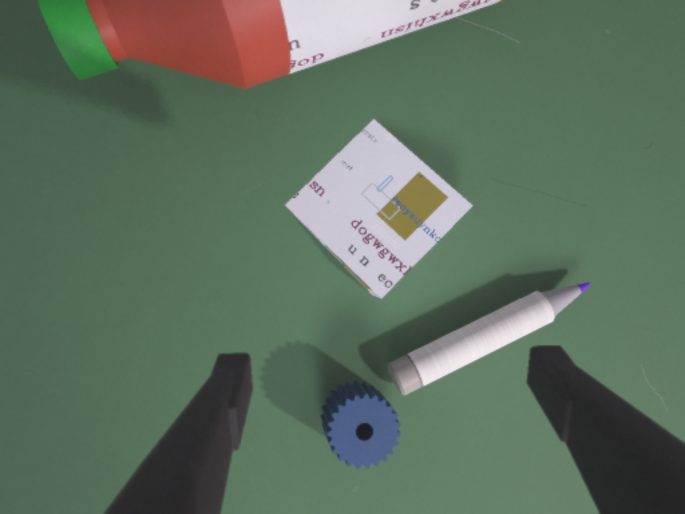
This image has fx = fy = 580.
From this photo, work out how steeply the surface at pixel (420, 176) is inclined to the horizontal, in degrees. 19 degrees.
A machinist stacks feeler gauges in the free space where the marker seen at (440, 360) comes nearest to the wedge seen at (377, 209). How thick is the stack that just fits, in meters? 0.027 metres.
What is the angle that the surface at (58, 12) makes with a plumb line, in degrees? 88 degrees.
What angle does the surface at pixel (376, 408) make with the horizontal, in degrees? 1 degree.
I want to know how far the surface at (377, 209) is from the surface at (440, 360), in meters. 0.065 metres.
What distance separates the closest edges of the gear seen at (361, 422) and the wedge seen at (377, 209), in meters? 0.036 metres.
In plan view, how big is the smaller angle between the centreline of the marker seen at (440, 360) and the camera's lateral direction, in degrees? 24 degrees.
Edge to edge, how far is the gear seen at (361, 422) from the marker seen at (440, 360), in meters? 0.006 metres.
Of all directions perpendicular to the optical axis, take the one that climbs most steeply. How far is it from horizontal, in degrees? 8 degrees.
